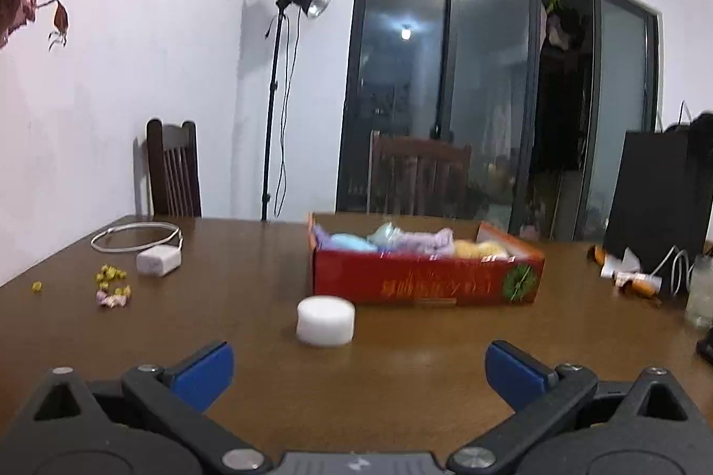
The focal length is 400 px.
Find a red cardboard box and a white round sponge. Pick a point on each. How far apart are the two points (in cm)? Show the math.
Red cardboard box: at (426, 283), depth ≈ 50.1 cm
White round sponge: at (325, 322), depth ≈ 38.7 cm
Gap in the image plane ≈ 12.2 cm
Depth gap = 50.1 − 38.7 = 11.4 cm
Straight-line distance = √(gap in the image plane² + depth gap²) = √(12.2² + 11.4²) = 16.7 cm
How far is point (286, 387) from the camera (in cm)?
32.1
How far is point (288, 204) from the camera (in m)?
2.18
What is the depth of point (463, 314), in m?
0.49
